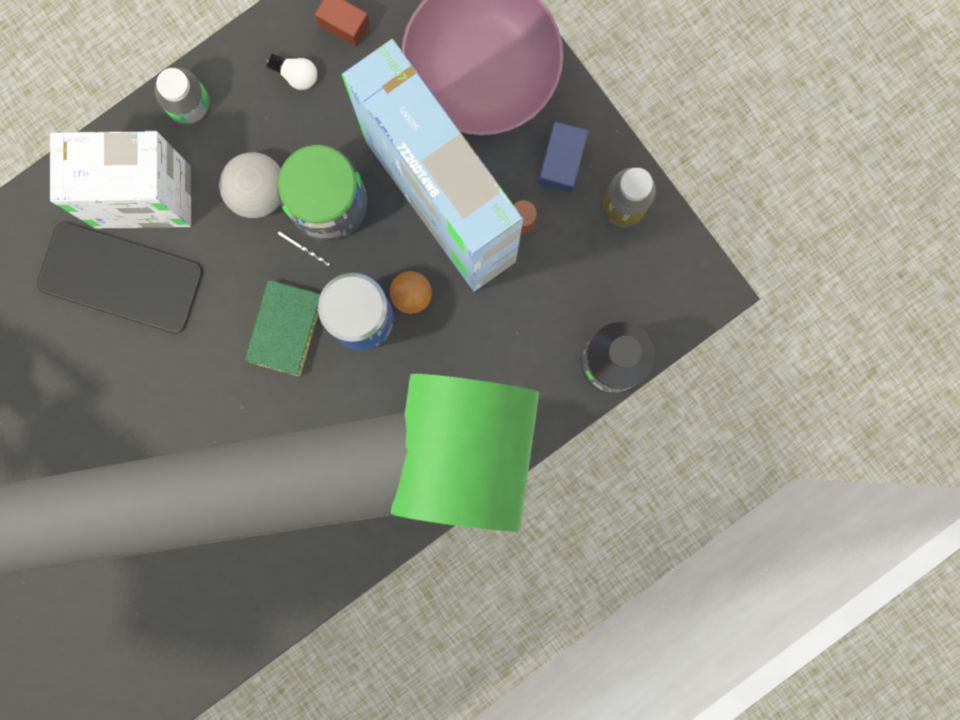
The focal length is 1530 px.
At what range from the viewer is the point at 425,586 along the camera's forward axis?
217.2cm

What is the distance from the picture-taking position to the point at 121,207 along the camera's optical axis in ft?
4.826

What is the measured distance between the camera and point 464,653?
2166mm

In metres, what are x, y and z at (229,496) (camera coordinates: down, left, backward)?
(0.086, 0.158, -0.966)

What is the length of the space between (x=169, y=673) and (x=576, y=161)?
2.193 ft

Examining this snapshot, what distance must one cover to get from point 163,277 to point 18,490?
0.579 metres

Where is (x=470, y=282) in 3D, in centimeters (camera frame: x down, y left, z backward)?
(-7.8, 1.0, -154.7)

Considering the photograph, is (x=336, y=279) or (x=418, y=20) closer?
(x=336, y=279)

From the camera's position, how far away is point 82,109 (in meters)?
2.218

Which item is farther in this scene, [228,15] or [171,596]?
[228,15]

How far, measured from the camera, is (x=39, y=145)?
87.18 inches

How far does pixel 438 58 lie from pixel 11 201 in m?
0.470

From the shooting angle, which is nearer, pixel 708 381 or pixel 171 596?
pixel 171 596

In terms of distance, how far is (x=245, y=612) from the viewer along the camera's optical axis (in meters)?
1.571

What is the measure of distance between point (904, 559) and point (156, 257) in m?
0.800

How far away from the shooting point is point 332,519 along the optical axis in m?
0.961

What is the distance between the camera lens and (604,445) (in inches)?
86.03

